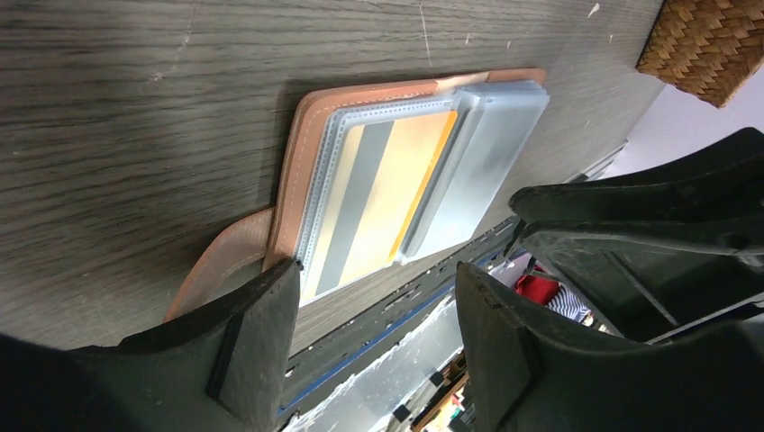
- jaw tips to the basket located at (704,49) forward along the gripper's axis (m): 0.21
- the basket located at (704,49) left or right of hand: right
